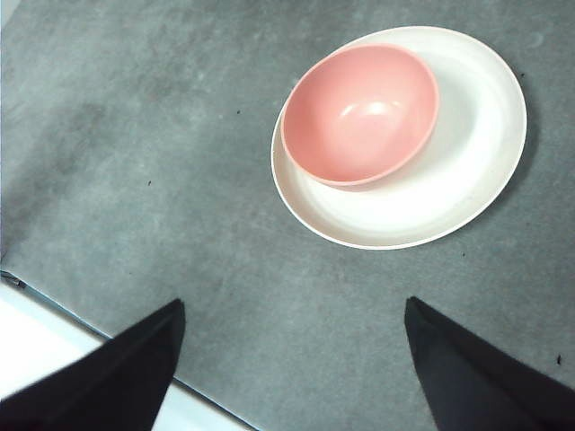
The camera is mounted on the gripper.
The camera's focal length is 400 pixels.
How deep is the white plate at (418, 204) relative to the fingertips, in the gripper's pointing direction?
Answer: Close to 199mm.
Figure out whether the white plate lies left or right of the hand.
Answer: Hmm, right.
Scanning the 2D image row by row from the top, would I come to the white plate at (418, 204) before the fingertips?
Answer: Yes.
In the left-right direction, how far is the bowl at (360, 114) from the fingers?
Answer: Just about 61mm to the right.
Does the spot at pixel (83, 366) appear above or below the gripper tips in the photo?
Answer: In the photo, the spot at pixel (83, 366) is below the gripper tips.
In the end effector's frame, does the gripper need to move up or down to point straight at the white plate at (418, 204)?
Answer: The gripper should go down.
